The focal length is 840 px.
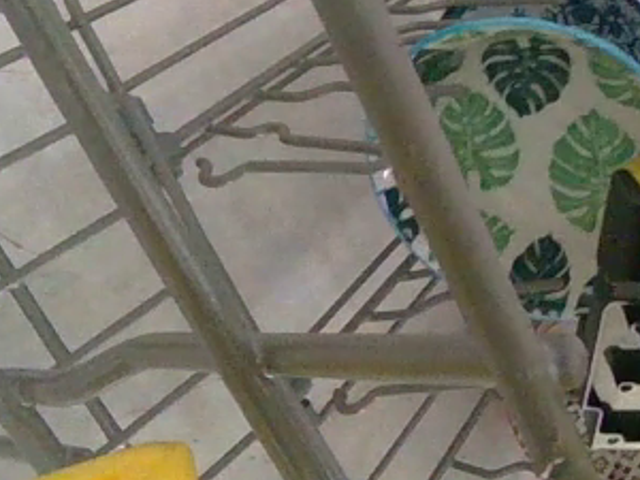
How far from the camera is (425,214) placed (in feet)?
0.212

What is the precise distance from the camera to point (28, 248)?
294mm

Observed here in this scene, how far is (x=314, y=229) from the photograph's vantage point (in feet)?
1.260

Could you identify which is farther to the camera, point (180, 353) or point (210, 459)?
point (210, 459)

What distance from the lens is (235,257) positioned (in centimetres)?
35.2

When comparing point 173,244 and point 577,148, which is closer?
point 173,244

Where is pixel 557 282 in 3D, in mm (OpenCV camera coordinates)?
(89, 16, 308)

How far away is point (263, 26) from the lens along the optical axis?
37.3 cm

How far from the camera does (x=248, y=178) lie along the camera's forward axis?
361 millimetres

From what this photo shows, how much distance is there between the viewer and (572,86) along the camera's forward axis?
0.899 feet

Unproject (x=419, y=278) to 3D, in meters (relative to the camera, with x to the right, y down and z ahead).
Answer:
(0.050, 0.019, 0.421)

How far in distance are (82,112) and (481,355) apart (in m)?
0.045

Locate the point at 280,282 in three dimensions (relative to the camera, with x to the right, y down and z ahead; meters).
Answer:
(-0.016, 0.018, 0.367)

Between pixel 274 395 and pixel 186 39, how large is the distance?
0.273 meters

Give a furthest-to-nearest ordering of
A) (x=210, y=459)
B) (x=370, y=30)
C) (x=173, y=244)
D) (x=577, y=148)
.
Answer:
(x=210, y=459)
(x=577, y=148)
(x=173, y=244)
(x=370, y=30)

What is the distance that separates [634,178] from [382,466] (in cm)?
20.3

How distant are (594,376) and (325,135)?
0.684 feet

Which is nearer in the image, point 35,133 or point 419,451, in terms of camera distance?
point 35,133

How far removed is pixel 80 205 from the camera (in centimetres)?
30.7

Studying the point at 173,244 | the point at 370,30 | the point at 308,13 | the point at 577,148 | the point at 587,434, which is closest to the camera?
the point at 370,30

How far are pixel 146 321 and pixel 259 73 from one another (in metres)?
0.119

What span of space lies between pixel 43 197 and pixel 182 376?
0.085 metres

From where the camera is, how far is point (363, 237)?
404 mm
